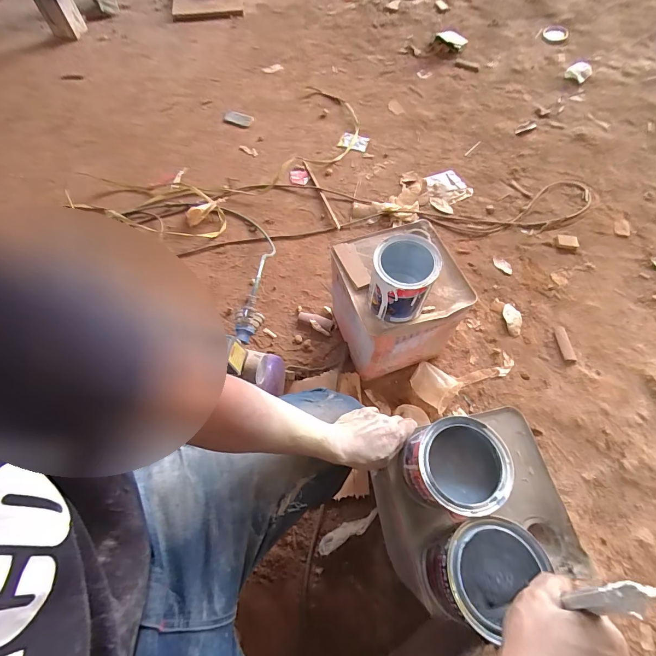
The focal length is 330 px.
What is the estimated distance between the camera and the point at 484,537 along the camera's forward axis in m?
0.408

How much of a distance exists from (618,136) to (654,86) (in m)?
0.219

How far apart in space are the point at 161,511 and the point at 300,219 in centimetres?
89.8

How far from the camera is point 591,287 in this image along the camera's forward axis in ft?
3.149

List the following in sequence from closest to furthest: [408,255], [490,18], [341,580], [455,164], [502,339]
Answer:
[408,255]
[341,580]
[502,339]
[455,164]
[490,18]

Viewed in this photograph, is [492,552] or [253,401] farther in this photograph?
[492,552]

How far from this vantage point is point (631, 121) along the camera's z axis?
133.4cm

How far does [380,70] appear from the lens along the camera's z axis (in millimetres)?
1646

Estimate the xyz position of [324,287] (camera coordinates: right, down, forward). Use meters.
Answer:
(-0.009, -0.122, 1.008)

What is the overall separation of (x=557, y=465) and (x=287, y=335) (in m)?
0.703

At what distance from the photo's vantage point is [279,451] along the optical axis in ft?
1.341

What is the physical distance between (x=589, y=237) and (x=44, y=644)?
1.398 m

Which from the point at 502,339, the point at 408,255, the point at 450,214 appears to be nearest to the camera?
the point at 408,255

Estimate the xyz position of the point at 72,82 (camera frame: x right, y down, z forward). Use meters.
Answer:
(-1.343, -1.290, 1.771)

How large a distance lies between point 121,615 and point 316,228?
3.253ft

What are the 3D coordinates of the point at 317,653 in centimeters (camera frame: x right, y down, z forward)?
(-2.0, 60.0, 61.2)

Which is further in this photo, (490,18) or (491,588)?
(490,18)

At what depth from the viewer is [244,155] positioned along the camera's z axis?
1321mm

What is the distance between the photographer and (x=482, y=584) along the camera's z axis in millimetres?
389

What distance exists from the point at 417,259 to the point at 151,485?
53.2 centimetres

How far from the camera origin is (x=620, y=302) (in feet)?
3.041

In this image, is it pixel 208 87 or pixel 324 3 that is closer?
pixel 208 87

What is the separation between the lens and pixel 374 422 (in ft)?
1.648
